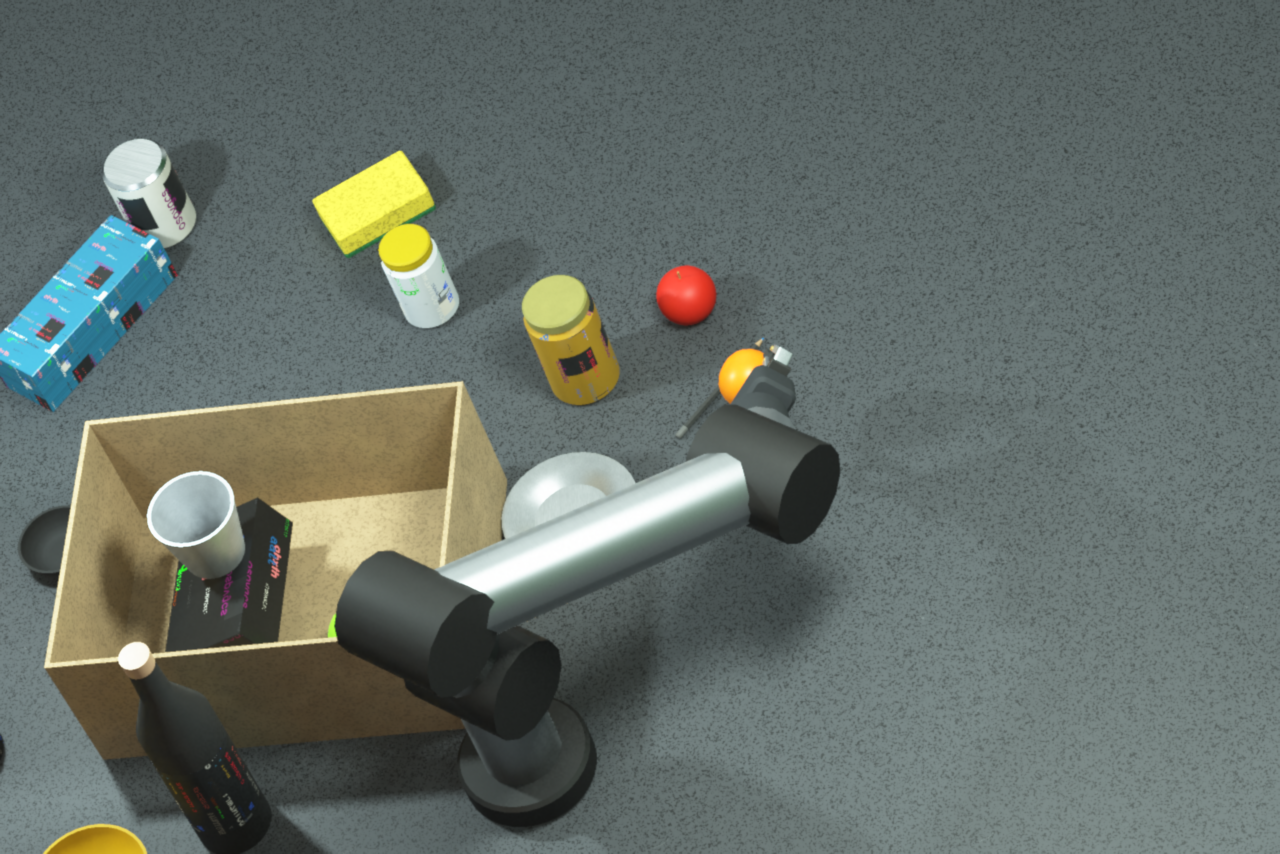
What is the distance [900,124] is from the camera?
14.406 feet

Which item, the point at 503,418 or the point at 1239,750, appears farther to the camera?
the point at 503,418

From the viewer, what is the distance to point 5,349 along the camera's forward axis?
4416mm

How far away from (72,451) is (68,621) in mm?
367

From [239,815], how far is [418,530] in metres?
0.387

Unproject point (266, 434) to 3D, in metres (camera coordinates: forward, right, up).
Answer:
(4.180, -0.380, -0.008)

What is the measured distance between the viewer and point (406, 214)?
14.635 ft

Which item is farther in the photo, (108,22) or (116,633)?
(108,22)

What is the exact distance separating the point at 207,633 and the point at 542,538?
48.9 centimetres

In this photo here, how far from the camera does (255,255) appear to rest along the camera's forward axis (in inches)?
177.20

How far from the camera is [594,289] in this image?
4355mm

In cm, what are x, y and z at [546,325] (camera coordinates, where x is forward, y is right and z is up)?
(416.2, -9.5, 10.3)

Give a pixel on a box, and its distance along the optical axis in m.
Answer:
[83, 312], 4.421 m

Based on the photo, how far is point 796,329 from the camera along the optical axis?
13.967ft

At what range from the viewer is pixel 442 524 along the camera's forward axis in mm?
4211

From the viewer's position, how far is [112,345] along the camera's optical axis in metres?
4.468

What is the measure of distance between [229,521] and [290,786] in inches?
10.59

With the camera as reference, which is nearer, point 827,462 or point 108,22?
point 827,462
